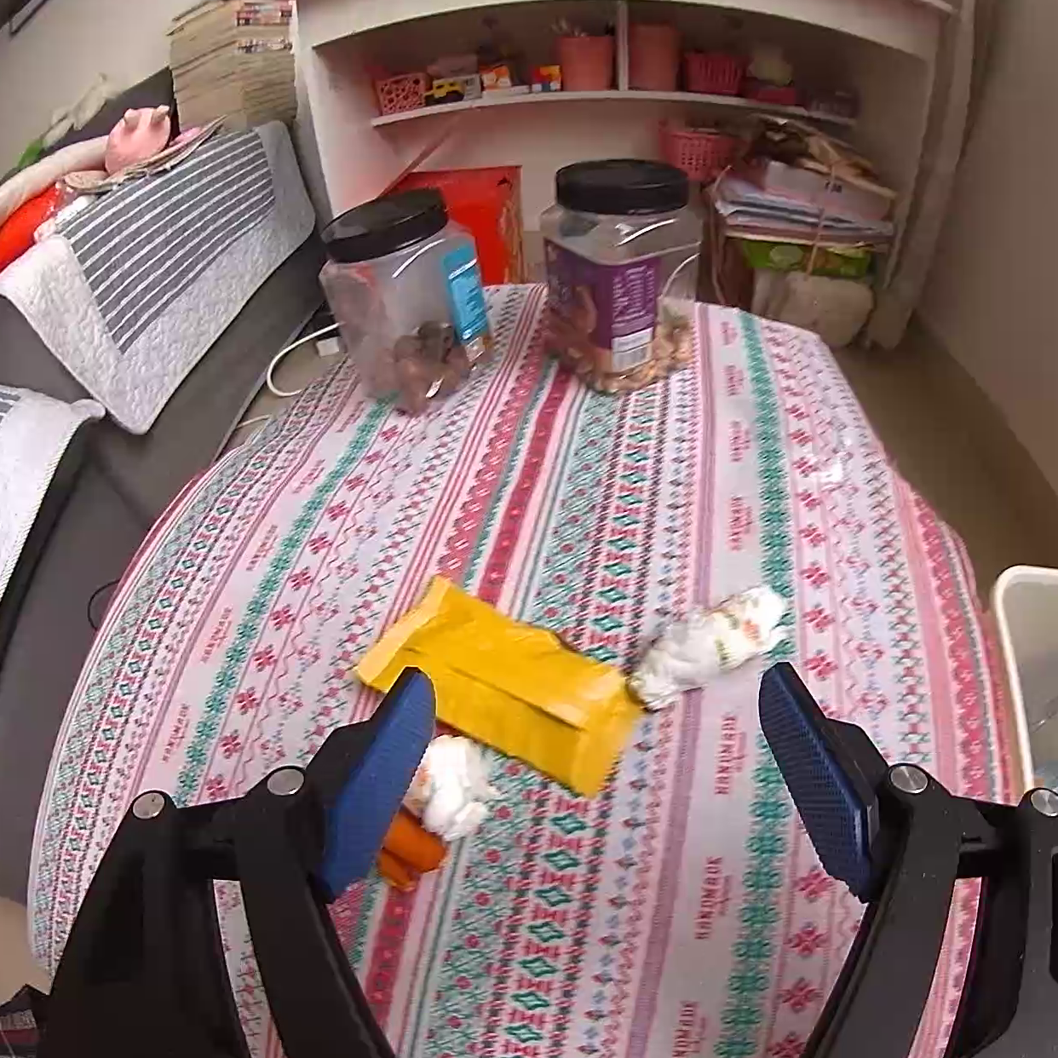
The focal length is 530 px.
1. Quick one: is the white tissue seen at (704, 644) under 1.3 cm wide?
no
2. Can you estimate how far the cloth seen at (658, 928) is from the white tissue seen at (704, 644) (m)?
0.135
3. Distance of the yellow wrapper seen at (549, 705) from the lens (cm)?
23.2
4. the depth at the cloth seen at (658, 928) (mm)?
183
